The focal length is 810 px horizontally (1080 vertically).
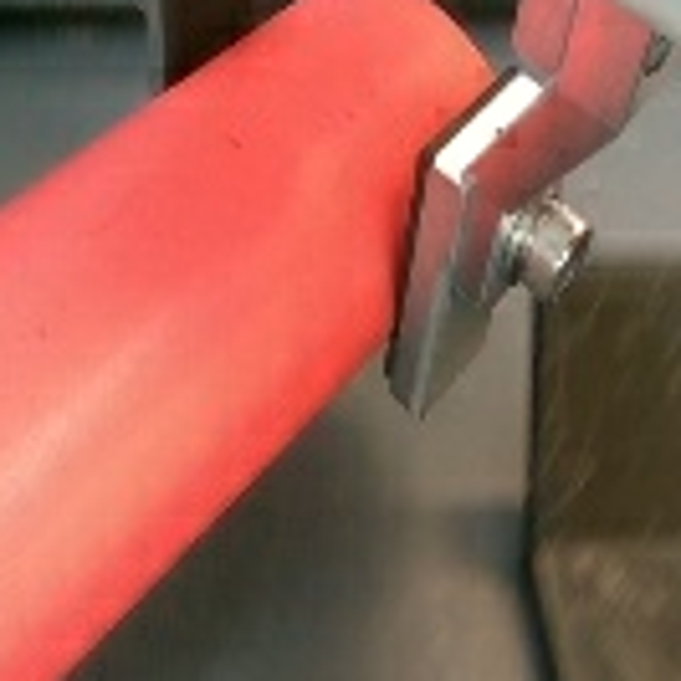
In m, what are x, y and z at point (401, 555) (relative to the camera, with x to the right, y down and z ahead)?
(0.012, 0.032, 0.157)

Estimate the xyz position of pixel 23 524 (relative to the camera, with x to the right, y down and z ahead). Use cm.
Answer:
(-4.1, 1.8, 10.0)

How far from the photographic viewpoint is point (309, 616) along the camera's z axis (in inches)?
5.83

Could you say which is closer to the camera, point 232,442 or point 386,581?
point 232,442

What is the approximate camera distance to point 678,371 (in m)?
0.153

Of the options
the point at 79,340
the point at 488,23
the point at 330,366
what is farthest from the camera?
the point at 488,23

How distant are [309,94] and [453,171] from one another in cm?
3.5

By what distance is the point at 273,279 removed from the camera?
12.5 centimetres

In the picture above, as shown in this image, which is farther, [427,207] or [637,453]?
[637,453]

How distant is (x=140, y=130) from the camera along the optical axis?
13.3 centimetres

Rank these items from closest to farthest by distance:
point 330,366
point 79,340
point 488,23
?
1. point 79,340
2. point 330,366
3. point 488,23

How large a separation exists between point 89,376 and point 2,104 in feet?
0.481

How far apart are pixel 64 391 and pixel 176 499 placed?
0.81 inches

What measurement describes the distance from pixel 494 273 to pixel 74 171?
0.226 ft

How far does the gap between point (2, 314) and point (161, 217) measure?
1.03 inches

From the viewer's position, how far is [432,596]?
0.501ft

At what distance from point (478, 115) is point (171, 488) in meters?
0.061

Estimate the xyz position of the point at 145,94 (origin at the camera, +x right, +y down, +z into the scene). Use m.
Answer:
(-0.057, -0.054, 0.235)

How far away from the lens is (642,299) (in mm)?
151

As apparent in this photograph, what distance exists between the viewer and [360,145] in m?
0.139

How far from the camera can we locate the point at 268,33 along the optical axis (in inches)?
6.01

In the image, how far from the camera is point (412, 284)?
133mm
